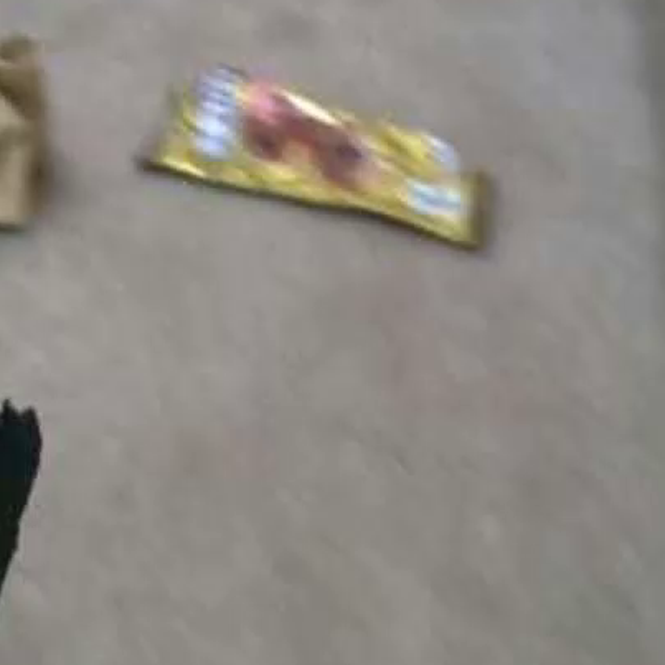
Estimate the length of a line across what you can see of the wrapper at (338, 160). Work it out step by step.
True span ≈ 19.6 cm
Edges: (169, 112), (481, 201)
Apparent span = √((481 − 169)² + (201 − 112)²) = 324 px
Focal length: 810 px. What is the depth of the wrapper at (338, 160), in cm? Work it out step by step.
Distance = focal length × true span ÷ apparent span = 810 × 19.6 ÷ 324 = 49.0 cm
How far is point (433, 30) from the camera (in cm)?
56.6
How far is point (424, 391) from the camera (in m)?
0.394
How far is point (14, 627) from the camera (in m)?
0.328
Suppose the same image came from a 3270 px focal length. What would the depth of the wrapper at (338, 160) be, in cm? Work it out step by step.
Distance = focal length × true span ÷ apparent span = 3270 × 19.6 ÷ 324 = 197.8 cm
